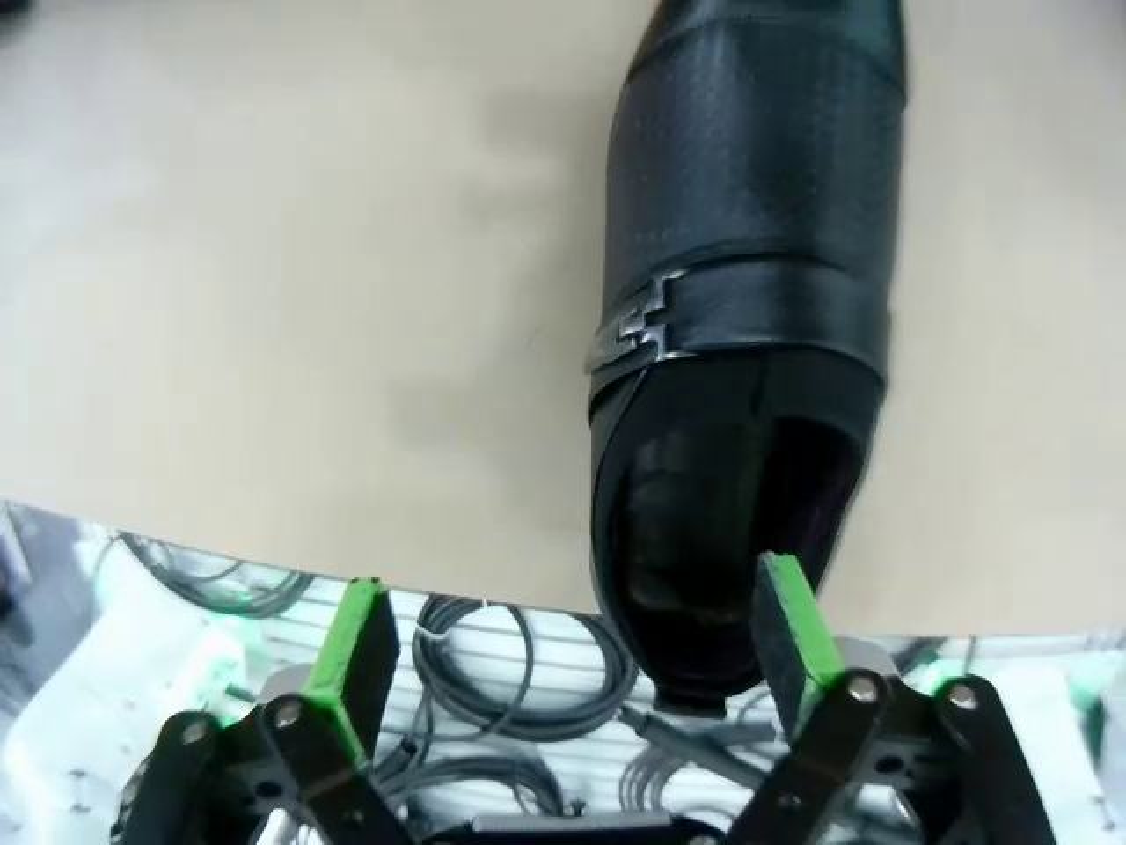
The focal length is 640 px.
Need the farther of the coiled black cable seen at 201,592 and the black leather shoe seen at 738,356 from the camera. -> coiled black cable
